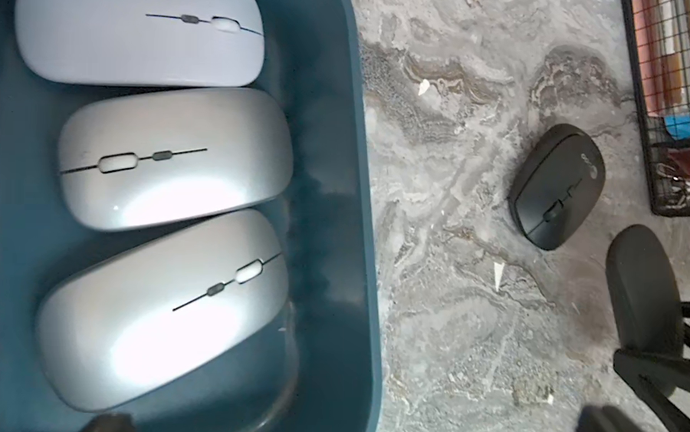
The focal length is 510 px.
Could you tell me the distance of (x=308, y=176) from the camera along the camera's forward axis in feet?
0.91

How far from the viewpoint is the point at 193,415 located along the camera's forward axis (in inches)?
10.50

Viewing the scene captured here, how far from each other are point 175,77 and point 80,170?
5.6cm

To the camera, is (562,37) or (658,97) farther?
(658,97)

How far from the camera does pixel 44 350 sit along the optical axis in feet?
0.74

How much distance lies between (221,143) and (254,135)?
0.02 m

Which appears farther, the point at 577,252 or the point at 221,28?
the point at 577,252

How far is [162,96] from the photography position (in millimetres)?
238

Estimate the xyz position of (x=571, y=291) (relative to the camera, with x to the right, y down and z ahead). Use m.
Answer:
(0.172, 0.051, 0.400)

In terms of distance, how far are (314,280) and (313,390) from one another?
0.05 metres

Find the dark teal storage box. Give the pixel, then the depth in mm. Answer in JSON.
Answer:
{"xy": [350, 47], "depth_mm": 237}

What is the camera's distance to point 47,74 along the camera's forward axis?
22.0 cm

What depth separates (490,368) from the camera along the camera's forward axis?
0.36 meters

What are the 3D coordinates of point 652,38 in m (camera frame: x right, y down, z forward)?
(0.281, -0.152, 0.447)

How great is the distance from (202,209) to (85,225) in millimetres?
49

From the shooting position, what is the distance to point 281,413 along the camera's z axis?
282mm

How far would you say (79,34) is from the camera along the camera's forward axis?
220 mm

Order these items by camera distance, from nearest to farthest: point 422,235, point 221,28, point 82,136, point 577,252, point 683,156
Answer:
point 82,136
point 221,28
point 422,235
point 577,252
point 683,156

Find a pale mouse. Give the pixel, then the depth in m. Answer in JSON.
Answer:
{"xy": [138, 24], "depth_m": 0.229}
